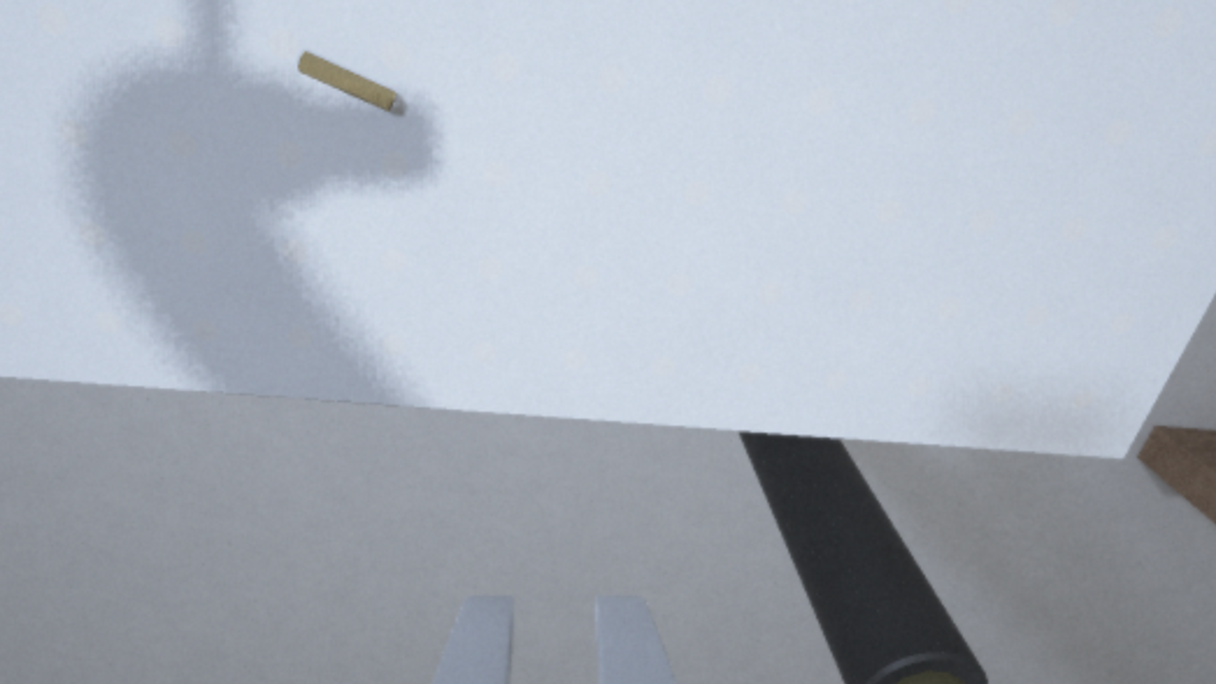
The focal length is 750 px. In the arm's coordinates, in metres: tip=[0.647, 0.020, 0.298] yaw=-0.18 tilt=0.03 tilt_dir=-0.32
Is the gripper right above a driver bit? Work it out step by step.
Driver bit: at (347, 82)
Where the gripper would land: (537, 133)
Error right in the picture: about -0.083 m
Error up in the picture: about 0.025 m
Picture right, in the arm's axes = (cos(yaw), sin(yaw)) = (cos(-0.18), sin(-0.18)) = (0.984, -0.179)
Picture up, in the arm's axes = (-sin(yaw), cos(yaw)) = (0.179, 0.984)
Move = error right * picture right + error up * picture up = -0.083 * (0.984, -0.179) + 0.025 * (0.179, 0.984) = (-0.077, 0.039) m
Target = tip + move = (0.647, 0.020) + (-0.077, 0.039) = (0.570, 0.059) m
Distance to move = sqrt((-0.077)^2 + 0.039^2) = 0.086 m
Lined up (within 0.02 m)? 0.086 >= 0.02, so no
